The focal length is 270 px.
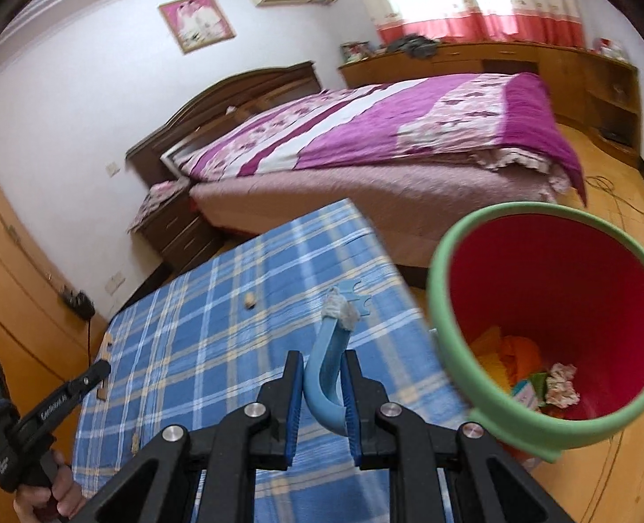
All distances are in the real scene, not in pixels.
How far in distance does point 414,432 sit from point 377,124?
0.977 meters

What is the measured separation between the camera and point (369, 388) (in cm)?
8.6

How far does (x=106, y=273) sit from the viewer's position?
5.037 feet

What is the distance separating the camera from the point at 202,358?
11.25 inches

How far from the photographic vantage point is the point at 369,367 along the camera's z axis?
0.206 m

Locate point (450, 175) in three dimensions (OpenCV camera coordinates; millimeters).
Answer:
(301, -209, 572)

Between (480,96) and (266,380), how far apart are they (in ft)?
4.054

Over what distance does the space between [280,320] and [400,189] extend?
513 millimetres

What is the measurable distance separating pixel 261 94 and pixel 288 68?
0.497m

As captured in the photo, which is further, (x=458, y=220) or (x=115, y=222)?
(x=115, y=222)

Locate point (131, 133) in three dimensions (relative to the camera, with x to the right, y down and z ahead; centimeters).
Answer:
(-139.2, -99.8, 148.6)

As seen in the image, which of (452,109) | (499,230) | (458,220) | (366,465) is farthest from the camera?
(452,109)

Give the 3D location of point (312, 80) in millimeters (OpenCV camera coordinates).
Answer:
(-97, -1967, 2479)

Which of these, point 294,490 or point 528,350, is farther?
point 528,350

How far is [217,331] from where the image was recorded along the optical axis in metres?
0.311

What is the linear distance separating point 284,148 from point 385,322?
1.106 m

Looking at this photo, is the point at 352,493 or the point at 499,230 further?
the point at 499,230

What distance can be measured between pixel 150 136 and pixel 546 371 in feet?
7.658

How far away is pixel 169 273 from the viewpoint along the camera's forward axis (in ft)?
6.212

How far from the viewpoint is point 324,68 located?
266.4 cm

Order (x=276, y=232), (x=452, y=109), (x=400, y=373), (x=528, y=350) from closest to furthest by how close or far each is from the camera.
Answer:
(x=400, y=373), (x=528, y=350), (x=276, y=232), (x=452, y=109)

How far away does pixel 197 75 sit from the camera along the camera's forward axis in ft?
5.653

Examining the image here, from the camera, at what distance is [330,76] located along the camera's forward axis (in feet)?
9.012
